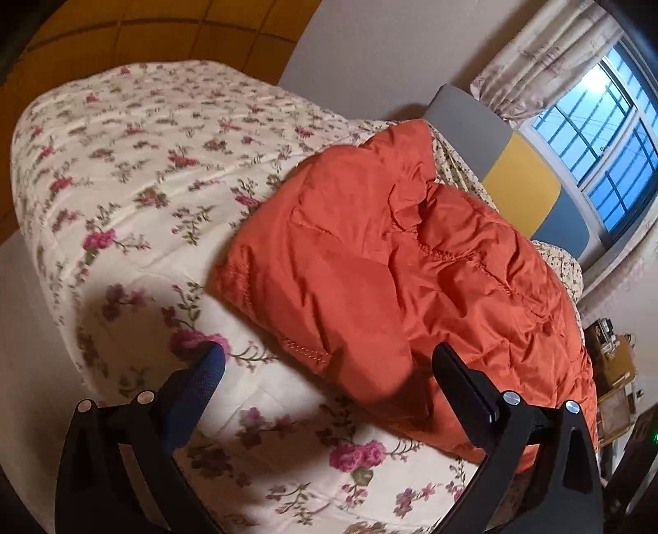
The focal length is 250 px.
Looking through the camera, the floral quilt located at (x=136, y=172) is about 0.146 m away.
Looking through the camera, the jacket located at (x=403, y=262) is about 0.150 m away.
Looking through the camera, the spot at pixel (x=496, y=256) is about 0.155 m away.
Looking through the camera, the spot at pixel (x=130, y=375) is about 0.086 m away.
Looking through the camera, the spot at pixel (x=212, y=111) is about 0.270 m away.
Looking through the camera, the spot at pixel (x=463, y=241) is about 0.162 m away.
